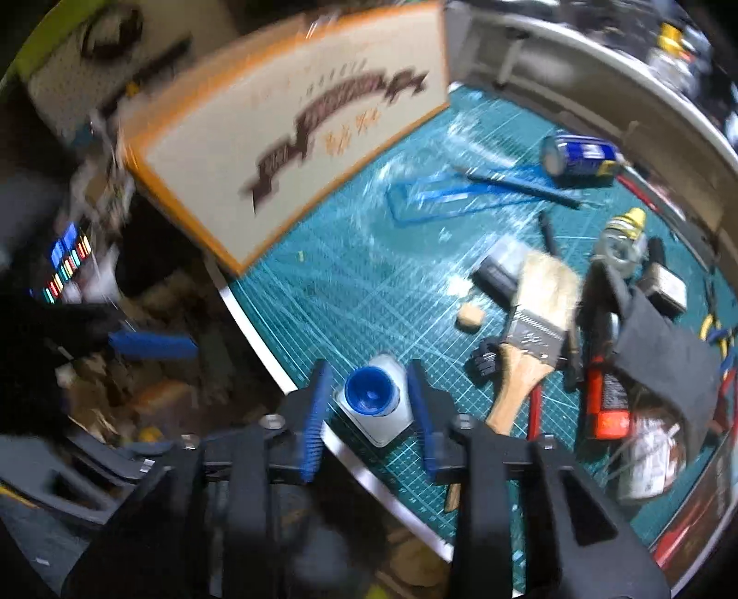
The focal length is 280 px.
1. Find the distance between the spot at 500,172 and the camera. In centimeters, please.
around 25.2 cm
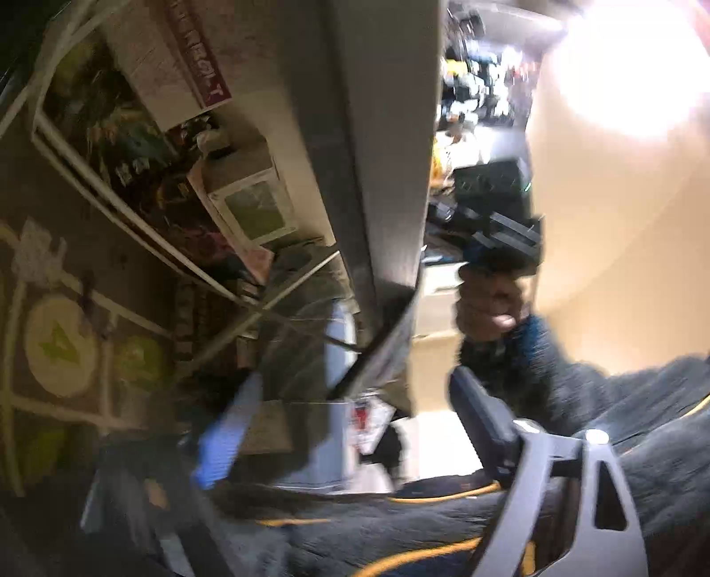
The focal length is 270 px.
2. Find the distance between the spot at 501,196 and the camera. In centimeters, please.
around 24.4 cm
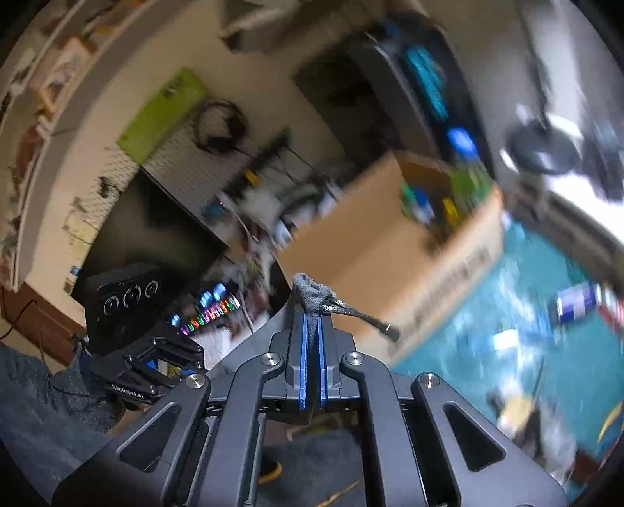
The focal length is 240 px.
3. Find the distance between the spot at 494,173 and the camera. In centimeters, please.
around 41.5 cm
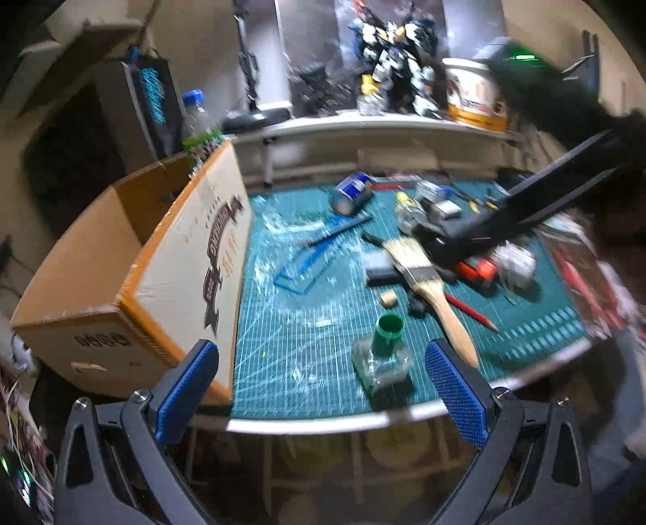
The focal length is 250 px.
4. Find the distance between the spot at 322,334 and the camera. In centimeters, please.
around 25.8 cm
